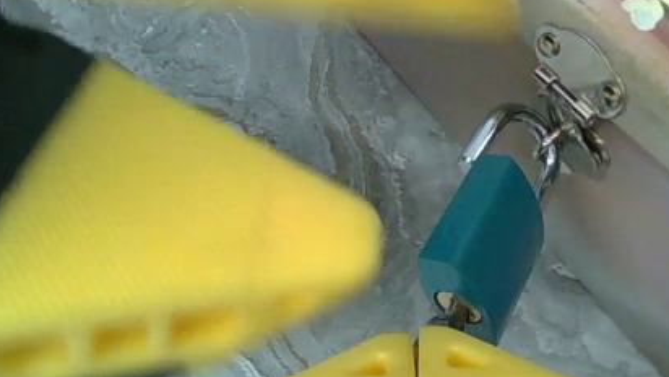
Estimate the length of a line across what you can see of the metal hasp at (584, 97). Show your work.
Actual span: about 3.0 cm
Endpoints: (565, 30), (605, 171)
Apparent span = sqrt((605 - 565)^2 + (171 - 30)^2) = 147 px
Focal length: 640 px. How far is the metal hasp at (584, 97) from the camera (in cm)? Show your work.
Distance = focal length * actual span / apparent span = 640 * 3.0 / 147 = 13.1 cm
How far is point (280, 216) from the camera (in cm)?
10.3
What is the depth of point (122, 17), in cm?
24.1
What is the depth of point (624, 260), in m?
0.144
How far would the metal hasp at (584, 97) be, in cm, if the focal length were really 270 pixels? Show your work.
Distance = focal length * actual span / apparent span = 270 * 3.0 / 147 = 5.5 cm
